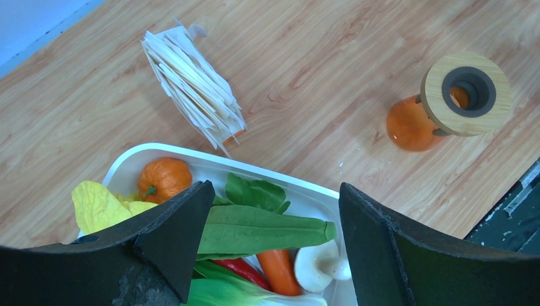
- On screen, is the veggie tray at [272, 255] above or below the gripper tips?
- In the frame, the veggie tray at [272, 255] is below the gripper tips.
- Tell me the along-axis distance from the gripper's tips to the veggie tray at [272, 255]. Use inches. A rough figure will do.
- The veggie tray at [272, 255]: 2 inches.
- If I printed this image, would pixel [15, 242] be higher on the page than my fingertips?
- No.
